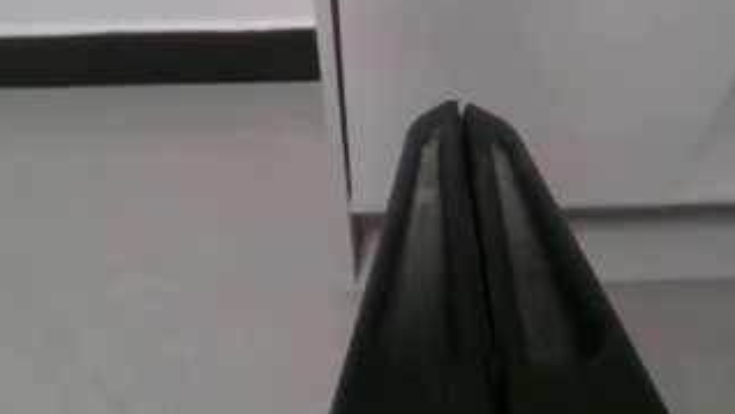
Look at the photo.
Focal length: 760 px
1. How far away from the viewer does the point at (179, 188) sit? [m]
0.775 meters
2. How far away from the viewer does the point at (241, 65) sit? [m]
0.818 meters
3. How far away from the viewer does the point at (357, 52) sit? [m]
0.449 meters
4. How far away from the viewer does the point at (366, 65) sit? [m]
0.458 meters
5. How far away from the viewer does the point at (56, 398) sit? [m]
0.665 meters
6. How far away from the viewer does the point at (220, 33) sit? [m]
0.789 meters
